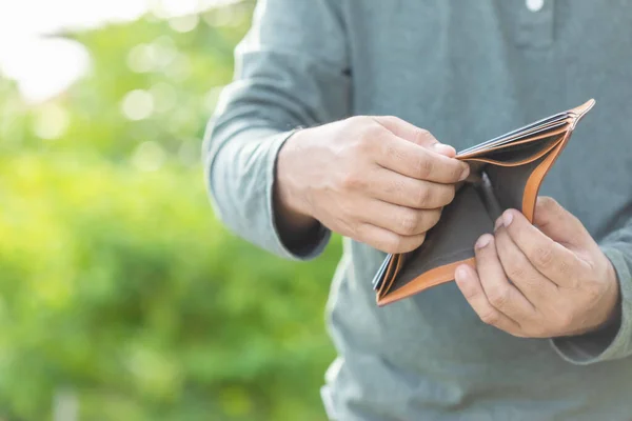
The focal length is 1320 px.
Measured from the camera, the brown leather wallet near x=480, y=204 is 82.1 cm away.
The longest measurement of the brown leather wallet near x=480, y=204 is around 18.0 cm.
